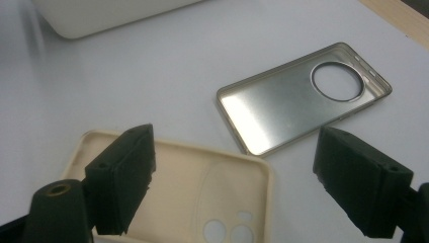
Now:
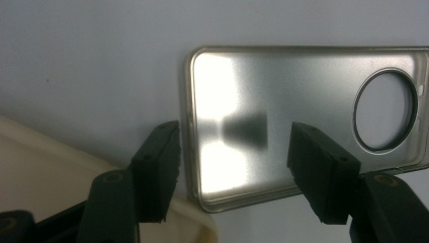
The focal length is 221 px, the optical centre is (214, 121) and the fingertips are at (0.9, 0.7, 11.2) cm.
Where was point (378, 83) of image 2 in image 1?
[321, 72]
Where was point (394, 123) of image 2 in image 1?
[350, 84]
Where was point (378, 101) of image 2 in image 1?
[328, 79]
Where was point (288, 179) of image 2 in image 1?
[298, 132]
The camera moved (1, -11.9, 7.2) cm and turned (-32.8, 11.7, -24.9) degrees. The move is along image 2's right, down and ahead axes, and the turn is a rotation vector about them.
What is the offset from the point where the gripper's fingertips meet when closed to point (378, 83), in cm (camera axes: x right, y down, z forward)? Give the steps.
In image 1: (321, 72)
Lens distortion: small
Corrected for the turn = (321, 72) rotated by (32.8, -11.7, 24.9) degrees = (333, -24)
Shift in y = -24 − 83 = -107 px
Pixels from centre = -24 − 121 = -145 px
Depth = (focal length × move down − pixels from centre × move ahead) ÷ shift = (221 × (-11.9) − (-145) × 7.2) ÷ (-107) = (-2629.9 − (-1044)) ÷ (-107) = -1585.9 ÷ (-107) = 14.8 cm
Right of the camera = (x − centre x) × depth ÷ focal length = (378 − 214) × 14.8 ÷ 221 = 11.0 cm
Down from the camera = (y − centre y) × depth ÷ focal length = (83 − 121) × 14.8 ÷ 221 = -2.5 cm
Offset = (right, down, depth) − fingertips = (11.0, -2.5, 14.8) − (0.9, 0.7, 11.2) = (10.1, -3.2, 3.6) cm
Would closing now pinch that exact spot? no
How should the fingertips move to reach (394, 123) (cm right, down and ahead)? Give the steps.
In image 1: (350, 84)
Lens distortion: small
Corrected for the turn = (350, 84) rotated by (32.8, -11.7, 24.9) degrees = (346, 7)
Shift in y = 7 − 123 = -116 px
Pixels from centre = 7 − 121 = -114 px
Depth = (focal length × move down − pixels from centre × move ahead) ÷ shift = (221 × (-11.9) − (-114) × 7.2) ÷ (-116) = (-2629.9 − (-820.8)) ÷ (-116) = -1809.1 ÷ (-116) = 15.6 cm
Right of the camera ≈ 12.9 cm
Down from the camera ≈ 0.1 cm
Offset = (right, down, depth) − fingertips = (12.9, 0.1, 15.6) − (0.9, 0.7, 11.2) = (12.0, -0.6, 4.4) cm
Would closing now pinch that exact spot? no
